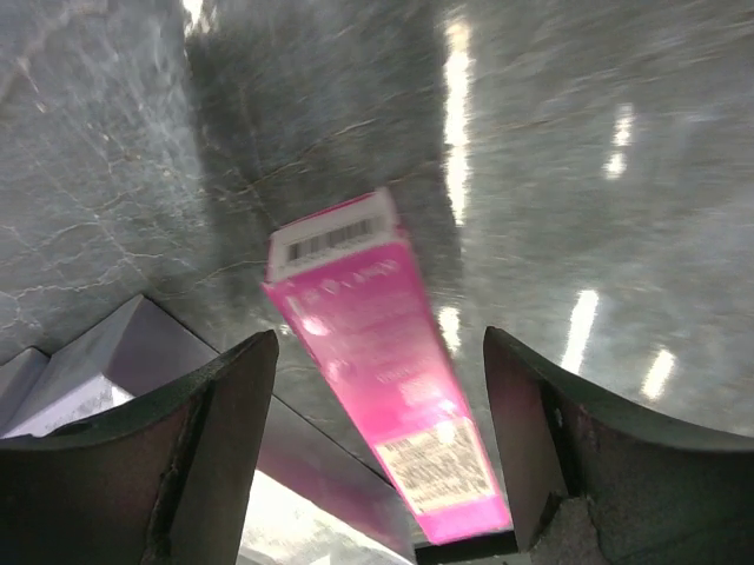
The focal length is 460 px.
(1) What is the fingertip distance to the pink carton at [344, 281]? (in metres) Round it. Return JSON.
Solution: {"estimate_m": 0.04}
